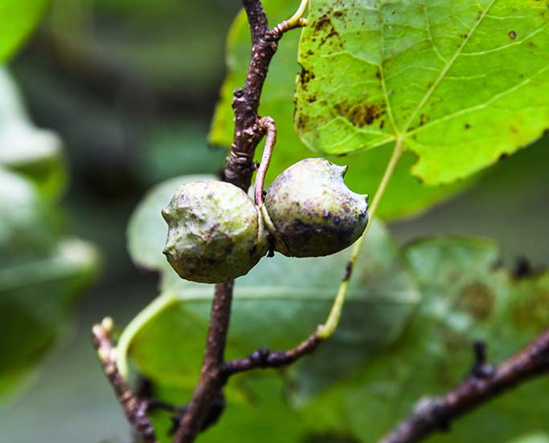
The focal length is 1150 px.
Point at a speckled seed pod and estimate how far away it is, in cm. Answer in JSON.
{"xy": [213, 232], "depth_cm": 14.3}
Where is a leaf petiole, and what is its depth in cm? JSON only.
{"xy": [357, 247], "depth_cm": 17.8}
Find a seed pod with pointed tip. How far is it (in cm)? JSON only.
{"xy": [313, 209], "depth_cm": 14.4}
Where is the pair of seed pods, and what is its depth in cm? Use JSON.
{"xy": [264, 227], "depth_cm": 14.7}
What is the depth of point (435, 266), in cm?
22.4
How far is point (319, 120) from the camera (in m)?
0.171
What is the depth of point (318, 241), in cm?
14.6
